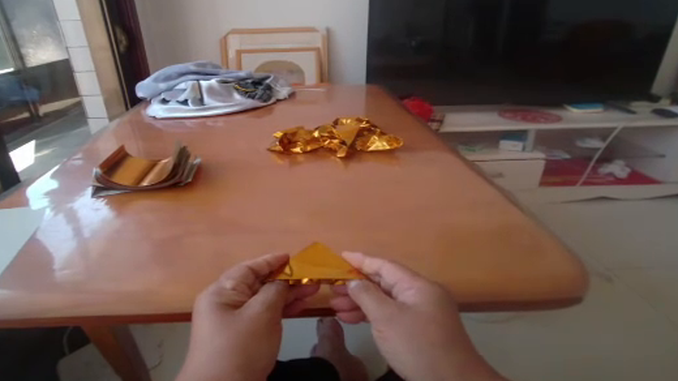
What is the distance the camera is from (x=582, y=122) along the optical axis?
71.48 inches

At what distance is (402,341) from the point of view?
0.328 m

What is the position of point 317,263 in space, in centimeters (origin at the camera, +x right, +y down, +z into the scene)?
(-2.3, 8.7, 41.5)

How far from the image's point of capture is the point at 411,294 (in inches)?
14.18

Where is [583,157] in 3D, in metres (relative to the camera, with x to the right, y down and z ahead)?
(1.133, -0.229, 2.079)

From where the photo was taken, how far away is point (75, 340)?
129.6 cm

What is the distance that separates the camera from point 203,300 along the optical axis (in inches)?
13.66

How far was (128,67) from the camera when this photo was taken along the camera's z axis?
1.532 metres

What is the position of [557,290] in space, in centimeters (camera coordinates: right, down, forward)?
(22.0, 12.9, 49.4)

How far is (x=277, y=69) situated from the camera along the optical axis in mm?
1857

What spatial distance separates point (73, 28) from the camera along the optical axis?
1.460 meters

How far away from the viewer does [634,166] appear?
6.888ft
